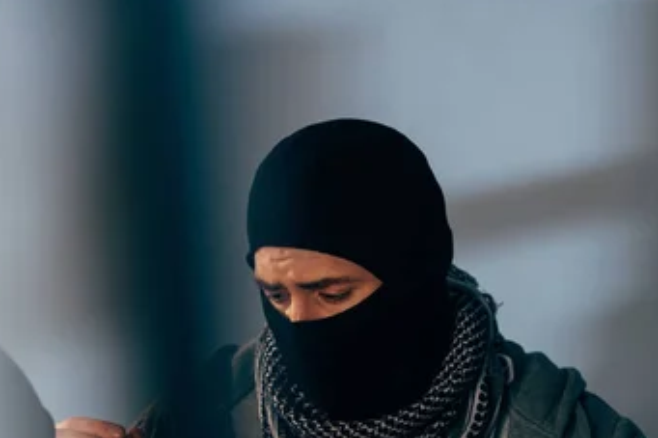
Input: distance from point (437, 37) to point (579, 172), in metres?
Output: 0.29 m
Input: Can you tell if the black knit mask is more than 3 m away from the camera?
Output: No
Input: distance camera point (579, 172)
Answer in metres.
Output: 2.88 m
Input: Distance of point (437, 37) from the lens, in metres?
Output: 2.74 m
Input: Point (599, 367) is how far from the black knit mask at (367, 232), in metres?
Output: 1.04 m
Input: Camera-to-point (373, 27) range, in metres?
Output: 2.70 m
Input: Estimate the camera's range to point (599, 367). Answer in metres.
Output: 2.96 m
